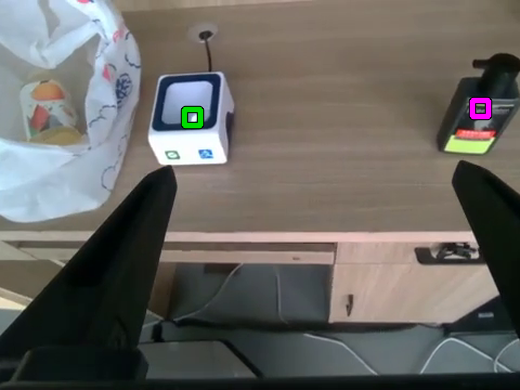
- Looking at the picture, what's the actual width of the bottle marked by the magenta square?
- 7cm
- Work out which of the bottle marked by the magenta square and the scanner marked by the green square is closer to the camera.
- The bottle
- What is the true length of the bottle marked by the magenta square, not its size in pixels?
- 13cm
